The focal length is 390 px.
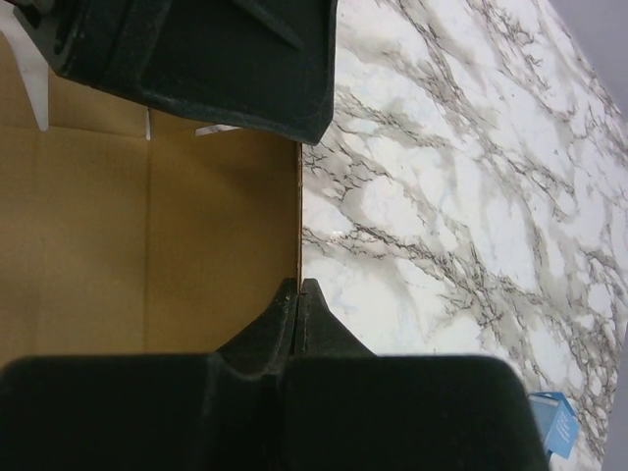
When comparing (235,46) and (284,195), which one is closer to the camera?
(235,46)

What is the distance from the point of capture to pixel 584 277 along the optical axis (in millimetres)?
438

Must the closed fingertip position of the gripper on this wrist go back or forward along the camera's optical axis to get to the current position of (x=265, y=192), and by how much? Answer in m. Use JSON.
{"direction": "forward", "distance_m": 0.026}

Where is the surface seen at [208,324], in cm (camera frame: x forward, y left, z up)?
(18.7, 5.3, -4.2)

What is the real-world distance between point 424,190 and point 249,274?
0.640 feet

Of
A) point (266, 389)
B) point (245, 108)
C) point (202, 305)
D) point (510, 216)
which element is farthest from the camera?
point (510, 216)

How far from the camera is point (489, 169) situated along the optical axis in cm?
36.7

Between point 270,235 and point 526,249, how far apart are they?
0.315 metres

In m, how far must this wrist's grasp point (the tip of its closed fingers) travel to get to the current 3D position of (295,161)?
0.055

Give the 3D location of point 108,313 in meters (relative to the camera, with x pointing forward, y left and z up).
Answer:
(0.193, 0.105, -0.038)

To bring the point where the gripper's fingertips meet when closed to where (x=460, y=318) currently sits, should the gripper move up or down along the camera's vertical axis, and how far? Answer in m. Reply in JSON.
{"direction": "down", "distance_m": 0.049}

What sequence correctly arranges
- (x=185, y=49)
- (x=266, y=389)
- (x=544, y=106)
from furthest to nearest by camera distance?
(x=544, y=106) > (x=185, y=49) > (x=266, y=389)

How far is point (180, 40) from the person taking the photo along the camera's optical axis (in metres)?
0.074

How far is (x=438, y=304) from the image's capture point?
0.316 meters

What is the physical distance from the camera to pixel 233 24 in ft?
0.265

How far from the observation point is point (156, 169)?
0.209 m

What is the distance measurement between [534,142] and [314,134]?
37.9cm

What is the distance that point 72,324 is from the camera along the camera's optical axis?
0.608ft

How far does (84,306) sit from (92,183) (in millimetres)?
62

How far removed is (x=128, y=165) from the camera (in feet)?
0.673

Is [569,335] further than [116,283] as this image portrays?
Yes

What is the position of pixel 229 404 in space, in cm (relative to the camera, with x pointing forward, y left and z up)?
(4.5, 1.0, -2.0)

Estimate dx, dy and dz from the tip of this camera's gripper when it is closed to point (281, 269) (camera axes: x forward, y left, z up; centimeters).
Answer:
(1.9, 0.9, 0.6)

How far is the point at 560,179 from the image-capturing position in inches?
17.03

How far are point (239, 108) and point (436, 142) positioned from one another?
27.3 cm

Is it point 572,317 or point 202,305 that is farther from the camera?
point 572,317

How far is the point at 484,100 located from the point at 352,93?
0.161 meters
